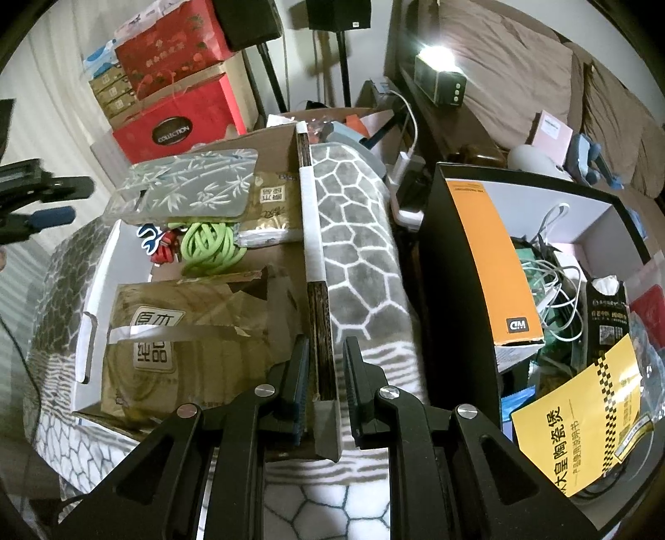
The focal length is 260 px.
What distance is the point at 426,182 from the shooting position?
38.4cm

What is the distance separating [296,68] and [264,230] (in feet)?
3.035

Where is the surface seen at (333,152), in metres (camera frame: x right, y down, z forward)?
(0.008, -0.143, 0.273)

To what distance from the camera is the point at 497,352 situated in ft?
0.359

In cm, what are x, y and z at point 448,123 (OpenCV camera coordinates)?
(20.7, -25.7, 34.0)

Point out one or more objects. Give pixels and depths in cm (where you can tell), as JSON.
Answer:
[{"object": "soft patterned blanket", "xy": [357, 249], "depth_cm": 20.1}, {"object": "box", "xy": [89, 320]}]

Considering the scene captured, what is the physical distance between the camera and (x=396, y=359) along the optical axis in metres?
0.154

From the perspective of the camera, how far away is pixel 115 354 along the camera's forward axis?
10.3 cm

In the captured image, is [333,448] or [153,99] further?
[153,99]

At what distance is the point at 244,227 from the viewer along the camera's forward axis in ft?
0.602

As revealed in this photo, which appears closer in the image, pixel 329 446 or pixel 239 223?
pixel 329 446

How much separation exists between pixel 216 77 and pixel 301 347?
0.617 m

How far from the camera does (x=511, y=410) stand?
0.421ft

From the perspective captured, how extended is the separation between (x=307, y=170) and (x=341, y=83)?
92.7 cm

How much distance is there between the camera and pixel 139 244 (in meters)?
0.196

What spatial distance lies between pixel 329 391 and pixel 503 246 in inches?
5.50

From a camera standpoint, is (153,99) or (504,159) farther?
(153,99)

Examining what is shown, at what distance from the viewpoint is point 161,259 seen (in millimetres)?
200
